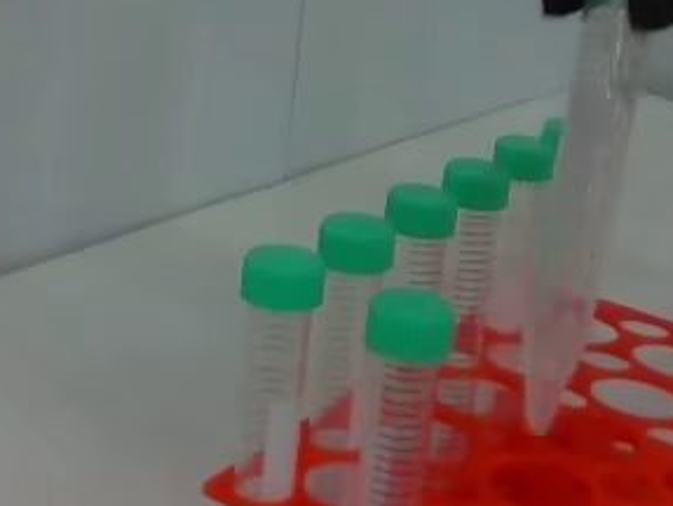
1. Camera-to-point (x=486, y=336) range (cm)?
about 47.5 cm
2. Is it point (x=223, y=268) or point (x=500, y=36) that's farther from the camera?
point (x=500, y=36)
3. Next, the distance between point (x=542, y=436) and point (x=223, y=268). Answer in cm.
about 25.0 cm
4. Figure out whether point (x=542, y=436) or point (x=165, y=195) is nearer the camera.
point (x=542, y=436)
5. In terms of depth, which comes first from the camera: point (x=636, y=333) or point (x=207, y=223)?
point (x=636, y=333)
